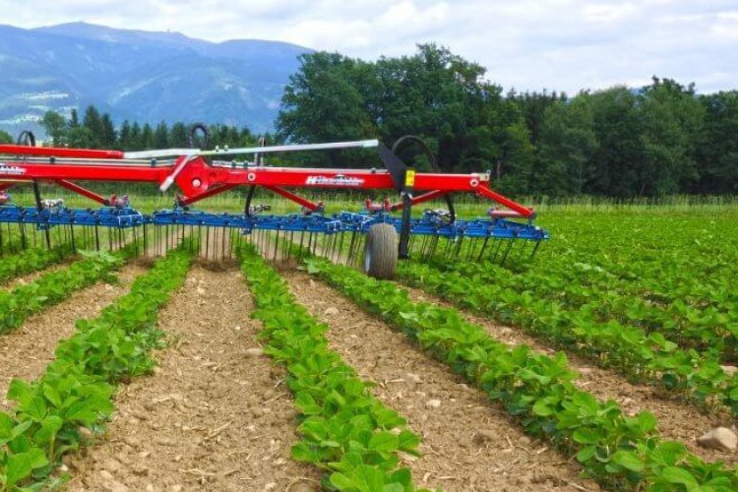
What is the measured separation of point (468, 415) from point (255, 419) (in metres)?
1.26

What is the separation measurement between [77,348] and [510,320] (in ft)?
12.8

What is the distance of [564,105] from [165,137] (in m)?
37.7

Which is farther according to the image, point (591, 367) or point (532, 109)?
point (532, 109)

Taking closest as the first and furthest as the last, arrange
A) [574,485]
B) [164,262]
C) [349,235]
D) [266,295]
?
[574,485], [266,295], [164,262], [349,235]

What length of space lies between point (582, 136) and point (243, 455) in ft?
205

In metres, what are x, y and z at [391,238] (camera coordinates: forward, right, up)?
(8.57, 0.27, 0.09)

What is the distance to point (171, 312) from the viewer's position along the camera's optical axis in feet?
22.0

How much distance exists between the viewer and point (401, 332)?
236 inches

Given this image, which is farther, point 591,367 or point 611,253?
point 611,253

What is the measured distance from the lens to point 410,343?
5642 millimetres

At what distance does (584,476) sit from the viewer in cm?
332

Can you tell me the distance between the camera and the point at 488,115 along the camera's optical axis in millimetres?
60273

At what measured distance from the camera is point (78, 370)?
11.8 ft

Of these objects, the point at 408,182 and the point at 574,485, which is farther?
the point at 408,182

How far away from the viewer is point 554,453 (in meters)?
3.60

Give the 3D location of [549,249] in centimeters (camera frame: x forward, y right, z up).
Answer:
(1303, 336, -6)

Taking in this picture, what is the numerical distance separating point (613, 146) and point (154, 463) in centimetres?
6738

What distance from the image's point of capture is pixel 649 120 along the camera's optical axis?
63.6m

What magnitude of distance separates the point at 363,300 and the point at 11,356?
3.29 m

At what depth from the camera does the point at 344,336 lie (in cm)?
597

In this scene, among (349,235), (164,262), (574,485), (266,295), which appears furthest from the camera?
(349,235)

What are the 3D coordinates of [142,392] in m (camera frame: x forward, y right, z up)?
(4.36, -1.46, -0.94)
